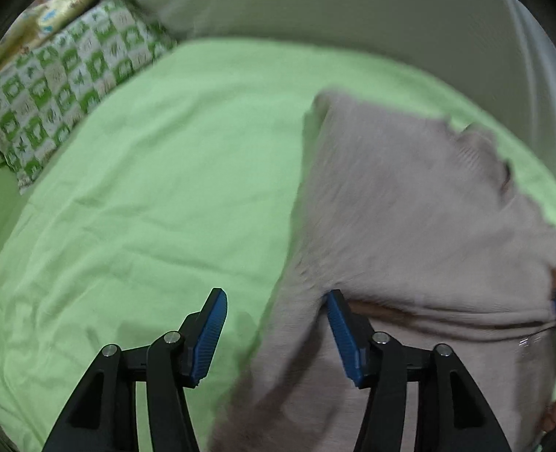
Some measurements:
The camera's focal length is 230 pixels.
Query: Report the point-to-point distance between point [170, 177] and point [196, 405]. In millimeters, please. Digits only.
Result: 151
Query: Work out whether point [170, 177] or point [196, 405] is the more distant one.
Result: point [170, 177]
Query: In the actual world, point [110, 246] is how far from point [307, 255] (millimeters)? Digits only.
Result: 134
Query: At what distance from the camera does point [307, 255] appear (millimeters)? Digits only.
Result: 116
Query: what is distance between point [277, 70] and point [137, 167]
In millimeters, please. Digits only.
Result: 159
